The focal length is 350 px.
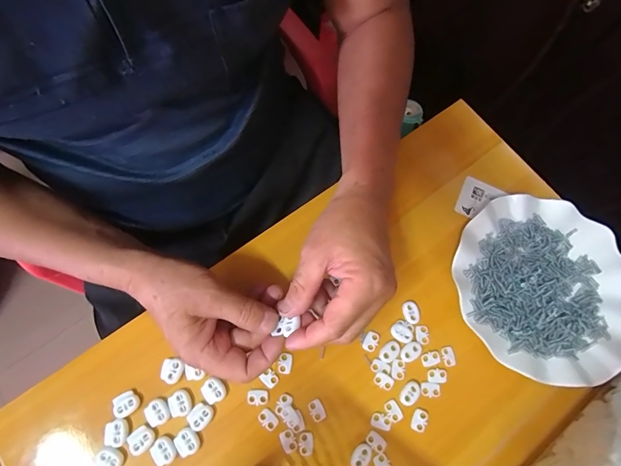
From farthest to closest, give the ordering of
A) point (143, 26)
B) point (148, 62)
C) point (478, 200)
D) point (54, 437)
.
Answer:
1. point (478, 200)
2. point (54, 437)
3. point (148, 62)
4. point (143, 26)

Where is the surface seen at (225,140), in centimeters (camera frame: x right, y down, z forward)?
(-8.4, -9.1, 34.6)

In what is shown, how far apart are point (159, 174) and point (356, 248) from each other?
20.7cm

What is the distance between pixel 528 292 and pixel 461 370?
105mm

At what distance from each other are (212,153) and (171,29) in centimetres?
12.6

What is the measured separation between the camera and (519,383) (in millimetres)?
335

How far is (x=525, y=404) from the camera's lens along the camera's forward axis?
1.085ft

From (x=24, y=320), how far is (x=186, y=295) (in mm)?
930

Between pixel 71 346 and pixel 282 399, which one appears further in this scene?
pixel 71 346

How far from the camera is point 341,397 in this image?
32.8cm

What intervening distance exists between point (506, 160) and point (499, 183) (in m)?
0.03

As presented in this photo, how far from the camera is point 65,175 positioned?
1.131 feet

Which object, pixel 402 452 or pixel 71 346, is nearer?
pixel 402 452

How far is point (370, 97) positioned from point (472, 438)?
1.077ft

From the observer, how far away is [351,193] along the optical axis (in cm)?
28.8

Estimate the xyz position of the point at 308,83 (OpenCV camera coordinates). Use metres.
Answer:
(-0.003, -0.205, 0.481)

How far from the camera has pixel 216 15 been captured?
24.1 centimetres

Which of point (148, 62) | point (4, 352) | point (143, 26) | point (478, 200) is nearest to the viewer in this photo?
point (143, 26)

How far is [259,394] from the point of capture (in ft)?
1.06

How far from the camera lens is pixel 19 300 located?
936mm

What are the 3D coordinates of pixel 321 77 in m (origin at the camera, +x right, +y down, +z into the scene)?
(0.014, -0.208, 0.469)

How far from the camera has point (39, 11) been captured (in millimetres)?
185

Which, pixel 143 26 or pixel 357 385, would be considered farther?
pixel 357 385
